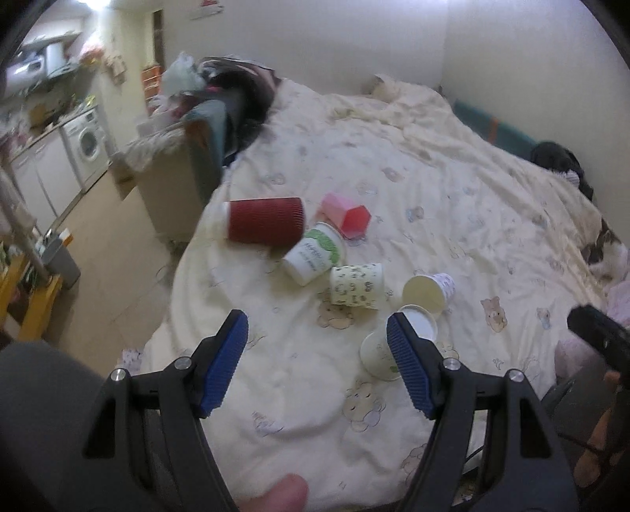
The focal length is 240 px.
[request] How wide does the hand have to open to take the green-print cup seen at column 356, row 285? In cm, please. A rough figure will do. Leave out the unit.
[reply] 7
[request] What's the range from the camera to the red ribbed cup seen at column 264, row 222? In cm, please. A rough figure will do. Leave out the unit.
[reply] 36
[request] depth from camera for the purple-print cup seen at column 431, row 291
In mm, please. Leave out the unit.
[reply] 301
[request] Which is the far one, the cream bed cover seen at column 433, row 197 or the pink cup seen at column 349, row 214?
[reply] cream bed cover
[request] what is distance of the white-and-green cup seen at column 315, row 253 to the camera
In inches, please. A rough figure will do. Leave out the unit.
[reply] 14
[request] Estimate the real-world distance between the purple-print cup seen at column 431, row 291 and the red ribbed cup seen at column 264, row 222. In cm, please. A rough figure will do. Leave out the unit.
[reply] 26
